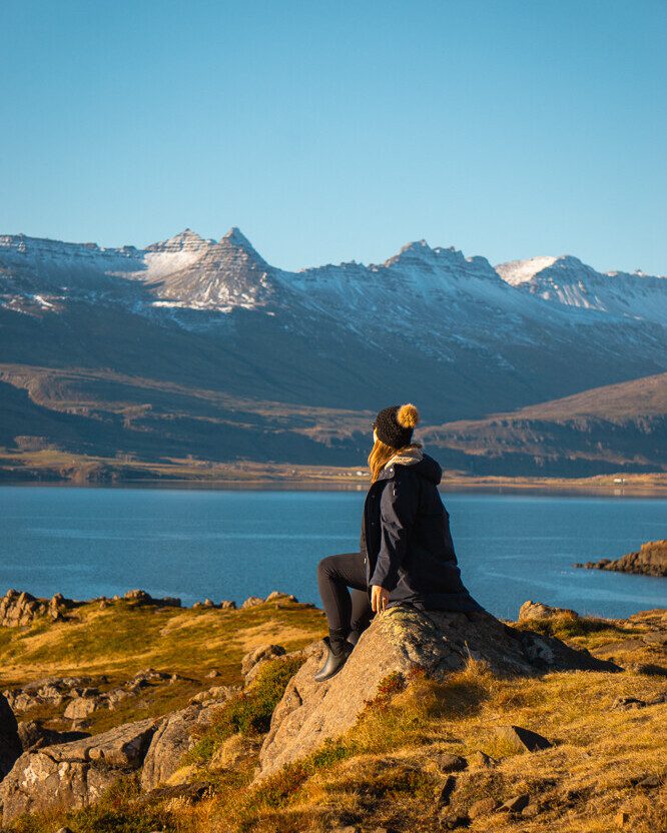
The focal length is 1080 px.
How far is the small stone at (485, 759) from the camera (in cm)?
1269.5
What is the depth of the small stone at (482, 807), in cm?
1163.3
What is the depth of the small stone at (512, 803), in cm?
1150.0
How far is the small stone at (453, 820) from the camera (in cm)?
1157.8
